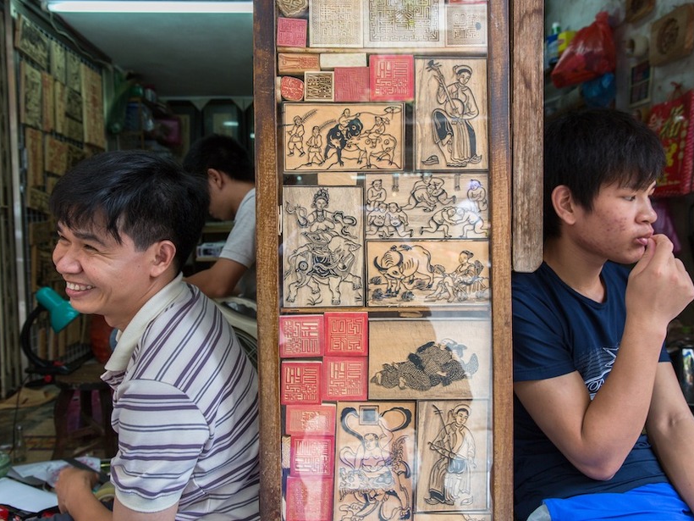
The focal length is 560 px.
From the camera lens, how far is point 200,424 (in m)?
1.08

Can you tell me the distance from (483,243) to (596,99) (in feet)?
10.6

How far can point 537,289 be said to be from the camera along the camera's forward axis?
51.2 inches

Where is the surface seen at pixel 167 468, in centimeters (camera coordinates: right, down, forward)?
(-33, 38, 104)

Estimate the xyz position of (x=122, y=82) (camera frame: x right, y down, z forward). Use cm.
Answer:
(-212, -168, 533)

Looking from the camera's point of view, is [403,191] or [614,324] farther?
[614,324]

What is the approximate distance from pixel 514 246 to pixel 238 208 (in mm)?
1777

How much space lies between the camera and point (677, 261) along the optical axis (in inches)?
45.6

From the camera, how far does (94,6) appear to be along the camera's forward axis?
4.02 metres

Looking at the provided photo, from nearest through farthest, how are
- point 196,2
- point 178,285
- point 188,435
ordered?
point 188,435, point 178,285, point 196,2

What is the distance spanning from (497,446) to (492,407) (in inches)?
2.9

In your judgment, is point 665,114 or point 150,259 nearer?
point 150,259

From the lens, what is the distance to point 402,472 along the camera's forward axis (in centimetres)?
112

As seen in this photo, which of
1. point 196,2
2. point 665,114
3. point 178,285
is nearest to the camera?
point 178,285

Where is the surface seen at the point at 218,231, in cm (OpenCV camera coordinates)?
(-130, -29, 569)

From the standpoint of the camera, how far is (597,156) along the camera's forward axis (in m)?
1.24

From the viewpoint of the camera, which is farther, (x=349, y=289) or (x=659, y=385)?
(x=659, y=385)

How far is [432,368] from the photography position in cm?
110

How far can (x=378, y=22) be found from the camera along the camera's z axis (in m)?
1.10

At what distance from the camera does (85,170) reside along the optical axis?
1.22 metres

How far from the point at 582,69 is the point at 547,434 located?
10.1ft

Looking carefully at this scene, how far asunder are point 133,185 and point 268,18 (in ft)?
1.50

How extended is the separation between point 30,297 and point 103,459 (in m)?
2.01
